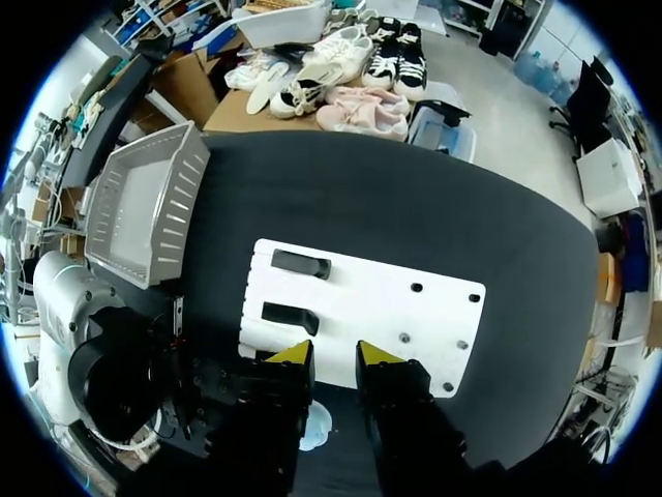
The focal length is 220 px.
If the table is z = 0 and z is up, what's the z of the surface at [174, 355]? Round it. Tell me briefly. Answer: It's 16 centimetres up.
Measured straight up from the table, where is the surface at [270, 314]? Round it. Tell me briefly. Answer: Its height is 3 centimetres.
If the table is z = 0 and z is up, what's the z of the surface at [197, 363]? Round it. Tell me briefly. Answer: Its height is 15 centimetres.
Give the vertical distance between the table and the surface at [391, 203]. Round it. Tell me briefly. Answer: It's 0 centimetres up.
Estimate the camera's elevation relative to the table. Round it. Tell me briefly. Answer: The camera is at 26 centimetres.
